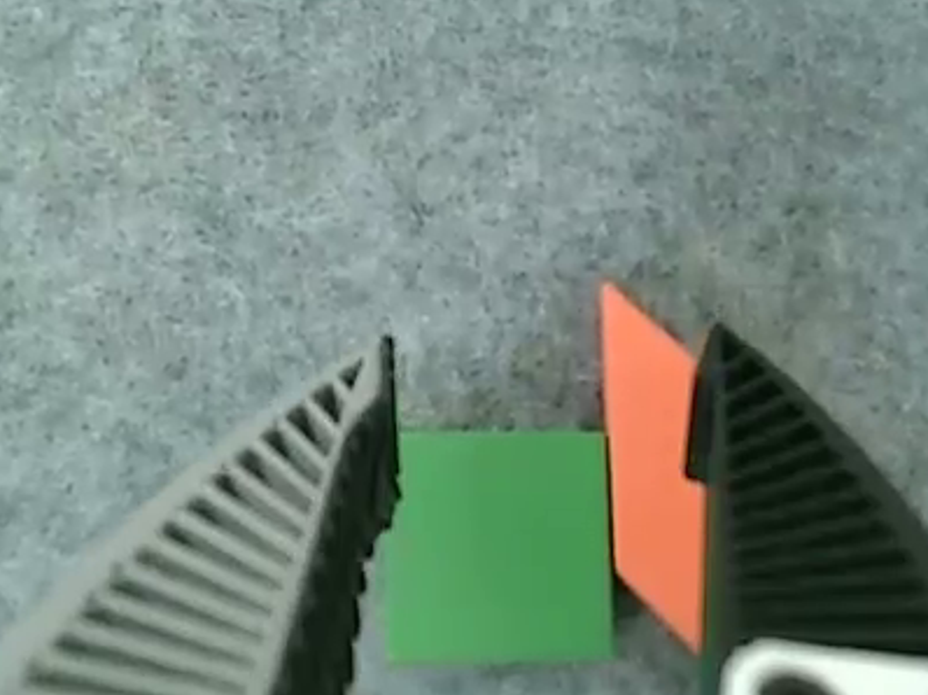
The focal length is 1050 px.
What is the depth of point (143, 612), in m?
0.085
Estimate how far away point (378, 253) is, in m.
0.189
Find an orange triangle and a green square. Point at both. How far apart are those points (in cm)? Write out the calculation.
Orange triangle: pixel (647, 364), depth ≈ 17.6 cm
Green square: pixel (497, 544), depth ≈ 16.5 cm
Offset in the image plane ≈ 3.6 cm
Depth offset = 17.6 − 16.5 = 1.1 cm
Distance = √(offset in the image plane² + depth offset²) = √(3.6² + 1.1²) = 3.8 cm
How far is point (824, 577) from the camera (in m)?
0.090
